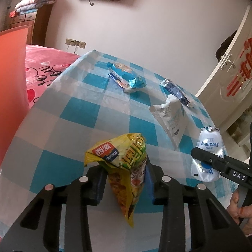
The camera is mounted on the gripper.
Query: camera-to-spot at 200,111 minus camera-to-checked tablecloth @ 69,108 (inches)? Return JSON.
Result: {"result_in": 10.6}
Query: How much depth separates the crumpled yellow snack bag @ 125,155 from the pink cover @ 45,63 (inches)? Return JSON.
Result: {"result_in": 13.0}
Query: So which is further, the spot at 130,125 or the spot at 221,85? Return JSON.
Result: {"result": "spot at 221,85"}
